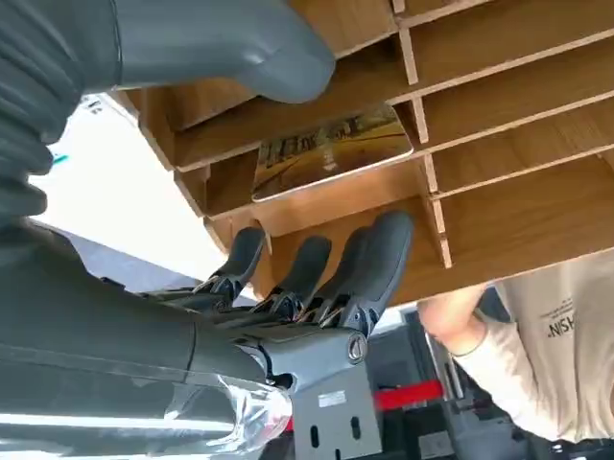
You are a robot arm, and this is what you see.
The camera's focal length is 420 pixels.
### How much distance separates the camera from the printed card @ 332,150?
0.14 meters

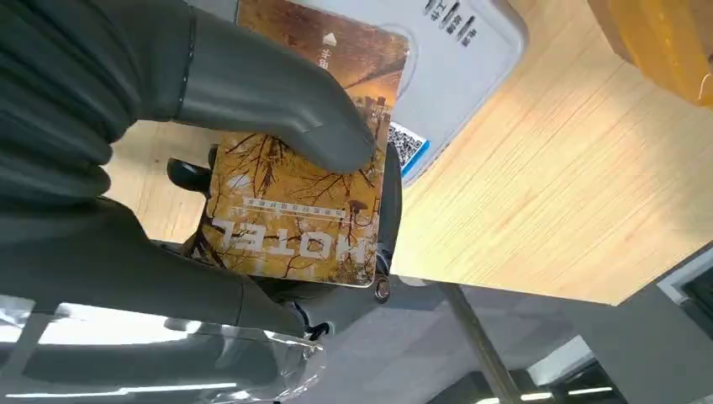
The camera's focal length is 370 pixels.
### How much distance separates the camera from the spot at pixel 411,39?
0.11 meters

